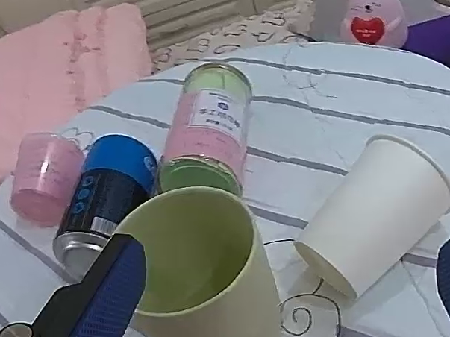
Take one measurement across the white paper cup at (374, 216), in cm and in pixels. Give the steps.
Physical size ≈ 5.9 cm
Endpoints: (341, 182), (408, 250)
Apparent size = sqrt((408 - 341)^2 + (250 - 182)^2) = 95 px
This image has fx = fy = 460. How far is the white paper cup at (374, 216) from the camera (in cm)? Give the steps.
Distance = focal length * physical size / apparent size = 460 * 5.9 / 95 = 28.6 cm
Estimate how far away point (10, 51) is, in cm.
128.3
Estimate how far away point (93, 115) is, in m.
0.520
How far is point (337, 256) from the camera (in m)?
0.248
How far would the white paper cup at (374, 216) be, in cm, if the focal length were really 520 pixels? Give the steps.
Distance = focal length * physical size / apparent size = 520 * 5.9 / 95 = 32.3 cm
